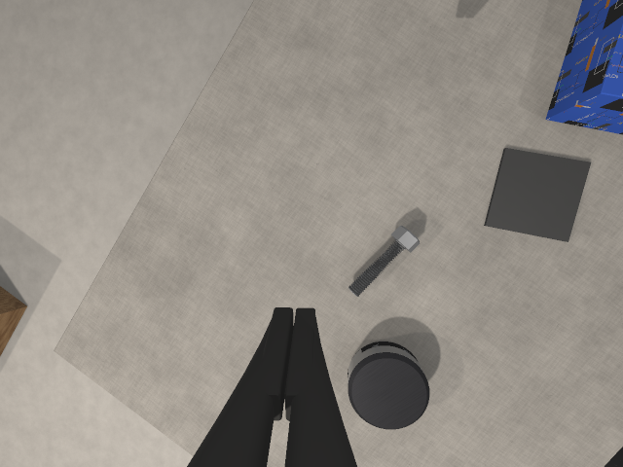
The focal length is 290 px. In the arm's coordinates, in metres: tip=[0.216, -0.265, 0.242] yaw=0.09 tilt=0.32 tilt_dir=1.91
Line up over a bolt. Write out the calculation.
Bolt: pixel (371, 272)
Spot straight below the gripper: (327, 250)
Error right in the image ~ 0.048 m
Error up in the image ~ -0.022 m
Image right, in the arm's axes = (cos(yaw), sin(yaw)) = (cos(0.09), sin(0.09)) = (0.996, 0.090)
Image up, in the arm's axes = (-sin(yaw), cos(yaw)) = (-0.090, 0.996)
Move = error right * image right + error up * image up = 0.048 * (0.996, 0.090) + (-0.022) * (-0.090, 0.996) = (0.050, -0.018) m
New position = tip + move = (0.216, -0.265) + (0.050, -0.018) = (0.266, -0.283) m
Length of the move = sqrt(0.050**2 + (-0.018)**2) = 0.053 m
Lined up before moving (within 0.02 m)? 0.053 >= 0.02, so no
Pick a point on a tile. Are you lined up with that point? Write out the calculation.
Tile: pixel (536, 194)
Spot straight below the gripper: (327, 250)
Error right in the image ~ 0.219 m
Error up in the image ~ 0.063 m
Image right, in the arm's axes = (cos(yaw), sin(yaw)) = (cos(0.09), sin(0.09)) = (0.996, 0.090)
Image up, in the arm's axes = (-sin(yaw), cos(yaw)) = (-0.090, 0.996)
Move = error right * image right + error up * image up = 0.219 * (0.996, 0.090) + 0.063 * (-0.090, 0.996) = (0.212, 0.082) m
New position = tip + move = (0.216, -0.265) + (0.212, 0.082) = (0.428, -0.183) m
Length of the move = sqrt(0.212**2 + 0.082**2) = 0.227 m
Lined up (within 0.02 m)? 0.227 >= 0.02, so no
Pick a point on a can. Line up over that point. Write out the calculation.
Can: pixel (387, 385)
Spot straight below the gripper: (327, 250)
Error right in the image ~ 0.066 m
Error up in the image ~ -0.137 m
Image right, in the arm's axes = (cos(yaw), sin(yaw)) = (cos(0.09), sin(0.09)) = (0.996, 0.090)
Image up, in the arm's axes = (-sin(yaw), cos(yaw)) = (-0.090, 0.996)
Move = error right * image right + error up * image up = 0.066 * (0.996, 0.090) + (-0.137) * (-0.090, 0.996) = (0.078, -0.131) m
New position = tip + move = (0.216, -0.265) + (0.078, -0.131) = (0.294, -0.396) m
Length of the move = sqrt(0.078**2 + (-0.131)**2) = 0.152 m
Lined up before moving (within 0.02 m)? 0.152 >= 0.02, so no
